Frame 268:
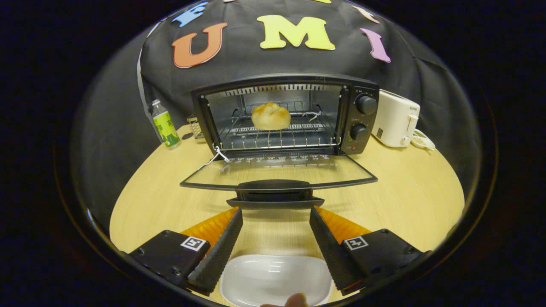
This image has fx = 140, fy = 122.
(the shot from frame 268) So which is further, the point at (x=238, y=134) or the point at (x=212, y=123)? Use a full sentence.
Depth comparison of the point at (x=238, y=134) and the point at (x=212, y=123): the farther is the point at (x=238, y=134).

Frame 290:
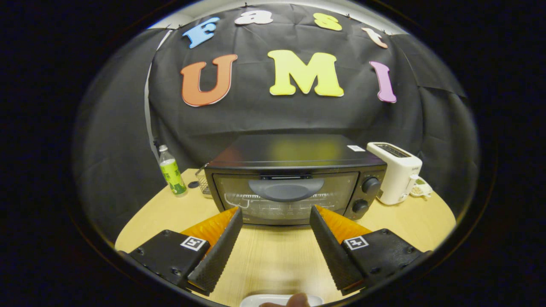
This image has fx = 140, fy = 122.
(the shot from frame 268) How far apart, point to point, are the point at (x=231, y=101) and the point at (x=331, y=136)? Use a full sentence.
The direct distance between the point at (x=231, y=101) and the point at (x=331, y=136) works out to 27.0 centimetres.

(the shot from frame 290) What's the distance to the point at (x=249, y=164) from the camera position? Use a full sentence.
The point at (x=249, y=164) has a depth from the camera of 21.2 centimetres.

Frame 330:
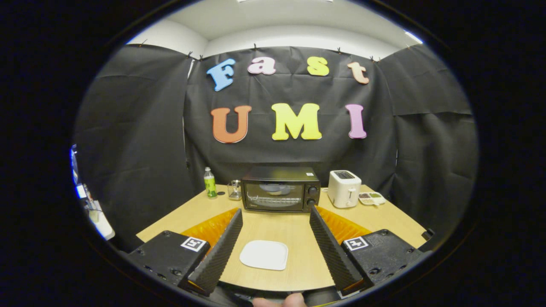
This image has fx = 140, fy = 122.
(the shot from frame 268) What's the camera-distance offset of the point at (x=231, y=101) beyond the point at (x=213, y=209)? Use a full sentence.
The point at (x=231, y=101) sits deeper in the scene than the point at (x=213, y=209), by 11.3 centimetres.

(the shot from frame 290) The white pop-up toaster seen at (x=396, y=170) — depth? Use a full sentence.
By my estimate, the white pop-up toaster seen at (x=396, y=170) is 26.4 centimetres from the camera.

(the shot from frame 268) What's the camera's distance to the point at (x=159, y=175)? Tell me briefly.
The depth of the point at (x=159, y=175) is 29.3 centimetres.

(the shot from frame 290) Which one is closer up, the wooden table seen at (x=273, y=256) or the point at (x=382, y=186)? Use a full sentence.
For the wooden table seen at (x=273, y=256) versus the point at (x=382, y=186), closer to the camera is the wooden table seen at (x=273, y=256).

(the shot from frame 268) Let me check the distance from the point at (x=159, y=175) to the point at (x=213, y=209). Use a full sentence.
The direct distance between the point at (x=159, y=175) and the point at (x=213, y=209) works out to 24.1 centimetres.

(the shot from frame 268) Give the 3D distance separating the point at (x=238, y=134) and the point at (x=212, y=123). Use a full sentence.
The real-world distance between the point at (x=238, y=134) and the point at (x=212, y=123) is approximately 10.0 centimetres.

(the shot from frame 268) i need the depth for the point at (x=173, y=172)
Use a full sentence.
The point at (x=173, y=172) appears at a camera distance of 30.0 centimetres.

